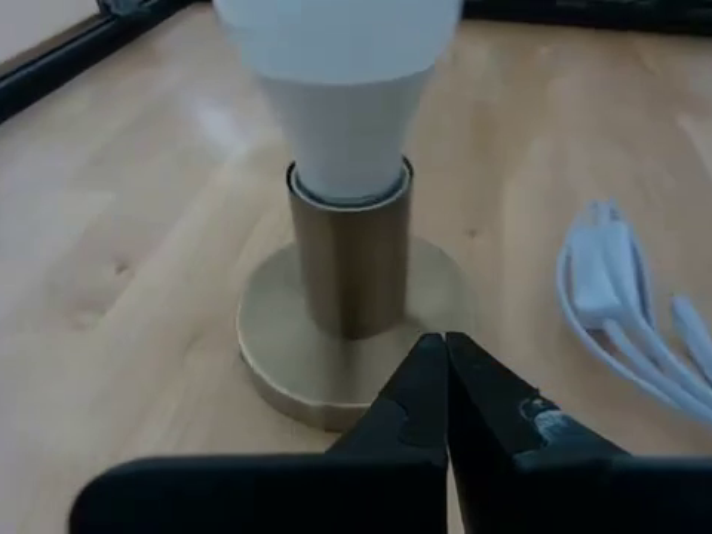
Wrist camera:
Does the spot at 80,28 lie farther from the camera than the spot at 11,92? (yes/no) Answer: yes
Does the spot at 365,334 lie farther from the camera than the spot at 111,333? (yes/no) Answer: no
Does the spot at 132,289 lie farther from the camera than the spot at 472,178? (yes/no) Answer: no
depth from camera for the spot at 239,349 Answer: 8.3 inches
